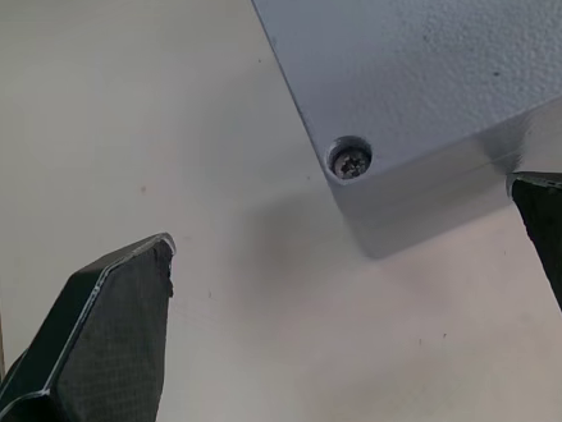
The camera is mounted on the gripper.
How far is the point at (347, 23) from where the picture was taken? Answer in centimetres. It's 8.9 centimetres away.
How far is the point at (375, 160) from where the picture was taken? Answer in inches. 3.1 inches from the camera.
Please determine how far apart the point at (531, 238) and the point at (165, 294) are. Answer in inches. About 2.9 inches apart.
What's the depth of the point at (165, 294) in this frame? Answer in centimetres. About 10.1 centimetres.
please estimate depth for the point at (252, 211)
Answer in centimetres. Its depth is about 13.8 centimetres.
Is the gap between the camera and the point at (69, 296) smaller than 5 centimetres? No.
